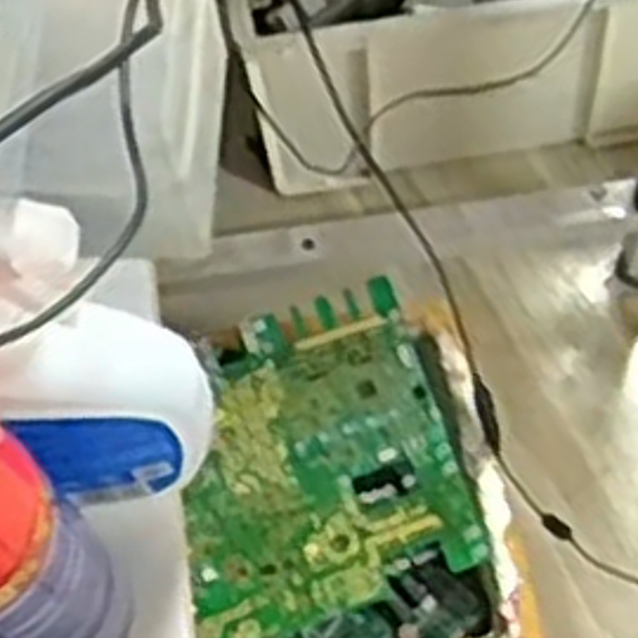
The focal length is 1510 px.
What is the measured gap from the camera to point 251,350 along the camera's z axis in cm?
120.1

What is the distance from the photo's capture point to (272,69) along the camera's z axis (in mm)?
1525

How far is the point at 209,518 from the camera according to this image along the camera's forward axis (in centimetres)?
117.2

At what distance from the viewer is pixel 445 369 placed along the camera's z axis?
52.32 inches

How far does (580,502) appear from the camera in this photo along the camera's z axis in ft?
5.262

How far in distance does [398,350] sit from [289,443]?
0.118 meters

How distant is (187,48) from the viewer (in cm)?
59.0

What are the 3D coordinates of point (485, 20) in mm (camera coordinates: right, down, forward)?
(163, -288, 1495)

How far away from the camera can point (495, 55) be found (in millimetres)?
1517

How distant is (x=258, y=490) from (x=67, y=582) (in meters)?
0.669

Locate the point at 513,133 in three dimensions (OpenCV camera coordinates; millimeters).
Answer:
(217, -204, 1695)

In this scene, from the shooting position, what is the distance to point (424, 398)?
3.990 feet

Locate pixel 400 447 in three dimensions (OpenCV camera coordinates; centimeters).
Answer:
(6.5, 10.3, 119.6)

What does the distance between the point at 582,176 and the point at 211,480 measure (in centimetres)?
73.8

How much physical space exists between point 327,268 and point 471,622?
0.424 m

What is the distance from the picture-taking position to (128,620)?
57.5 centimetres

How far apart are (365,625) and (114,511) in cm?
70.9
